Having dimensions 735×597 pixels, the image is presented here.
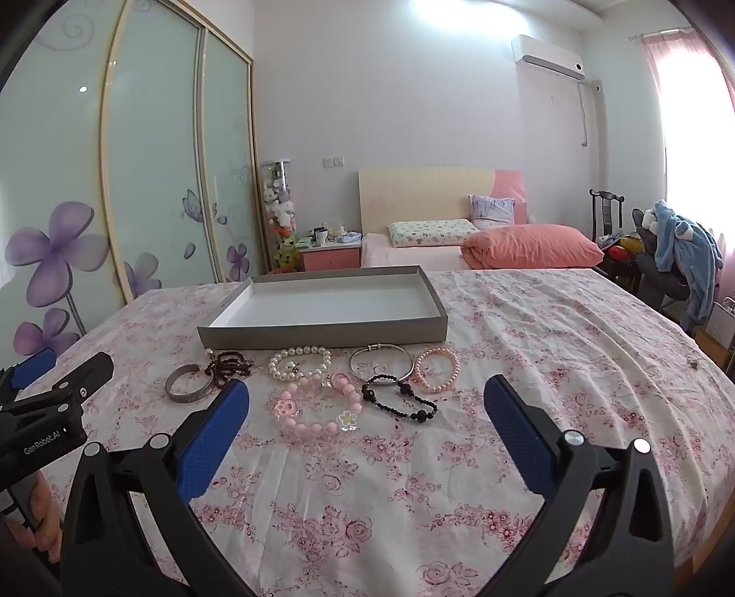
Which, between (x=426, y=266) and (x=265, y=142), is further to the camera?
(x=265, y=142)

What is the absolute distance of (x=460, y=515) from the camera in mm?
138

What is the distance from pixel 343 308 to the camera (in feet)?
1.439

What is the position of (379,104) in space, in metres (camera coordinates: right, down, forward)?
(0.101, -1.621, 1.973)

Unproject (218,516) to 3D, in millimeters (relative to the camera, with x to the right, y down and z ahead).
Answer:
(-105, 154, 135)

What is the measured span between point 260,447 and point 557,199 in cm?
303.5

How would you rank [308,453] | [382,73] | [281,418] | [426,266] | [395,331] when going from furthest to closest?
[382,73], [426,266], [395,331], [281,418], [308,453]

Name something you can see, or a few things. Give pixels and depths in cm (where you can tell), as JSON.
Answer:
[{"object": "pink pearl bracelet", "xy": [437, 375]}, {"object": "shallow grey box", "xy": [322, 334], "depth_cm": 32.9}, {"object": "white pearl bracelet", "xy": [300, 363]}, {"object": "thin silver bangle", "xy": [380, 362]}, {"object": "pink bead bracelet", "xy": [317, 409]}, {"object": "silver cuff", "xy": [189, 389], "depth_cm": 26.7}]

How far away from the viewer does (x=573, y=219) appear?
89.97 inches

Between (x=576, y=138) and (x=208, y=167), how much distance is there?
328.6 cm

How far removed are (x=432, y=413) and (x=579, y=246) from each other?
139.3 centimetres

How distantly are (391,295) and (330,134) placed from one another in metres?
2.134

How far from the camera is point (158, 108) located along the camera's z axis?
876 mm

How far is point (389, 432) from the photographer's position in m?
0.216

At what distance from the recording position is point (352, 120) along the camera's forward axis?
2.032 meters

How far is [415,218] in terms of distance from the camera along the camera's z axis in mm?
2268

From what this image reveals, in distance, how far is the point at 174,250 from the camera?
1203 millimetres

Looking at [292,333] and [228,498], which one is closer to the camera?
[228,498]
